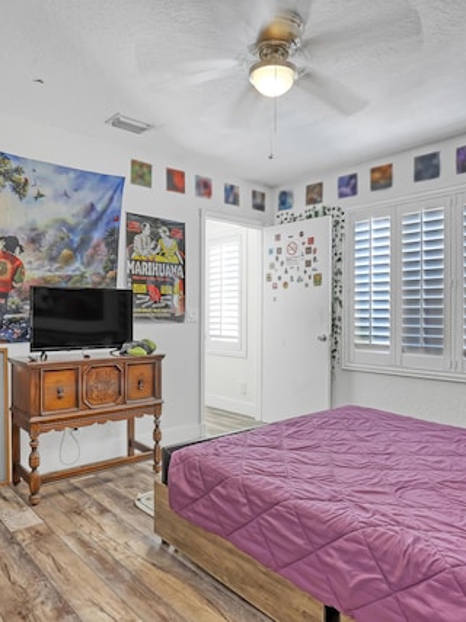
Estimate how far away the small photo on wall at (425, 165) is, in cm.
379.9
